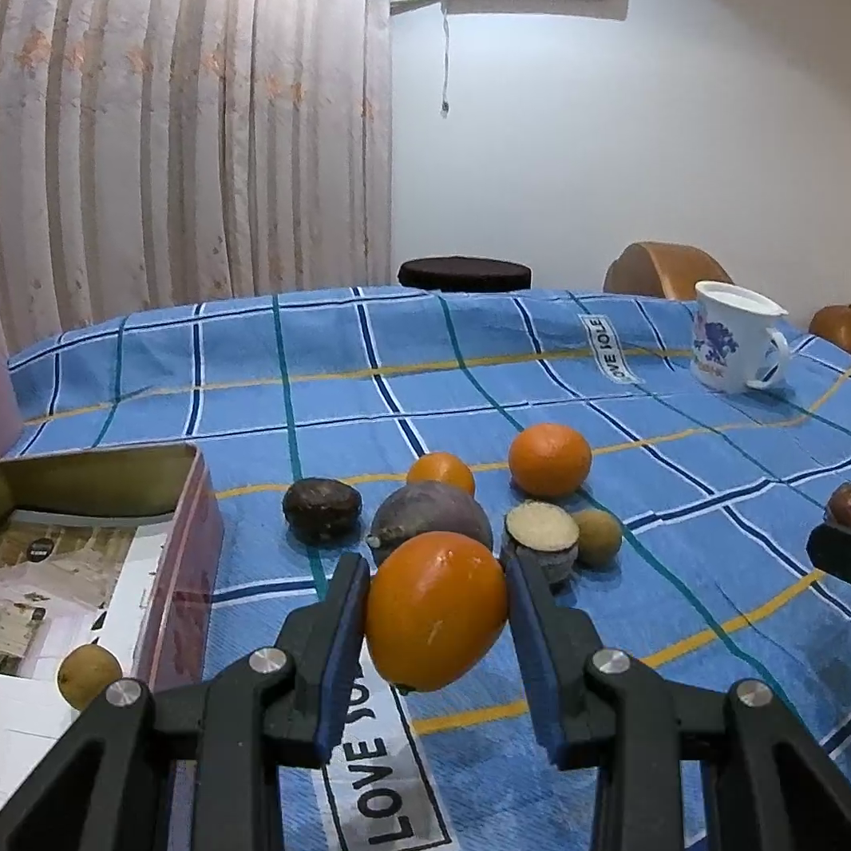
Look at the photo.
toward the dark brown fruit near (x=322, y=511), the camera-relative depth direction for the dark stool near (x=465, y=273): closer
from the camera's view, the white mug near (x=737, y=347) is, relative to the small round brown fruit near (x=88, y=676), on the right.
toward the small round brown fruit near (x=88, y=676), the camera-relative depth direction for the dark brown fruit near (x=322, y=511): closer
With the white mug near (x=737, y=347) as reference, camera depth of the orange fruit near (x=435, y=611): closer.
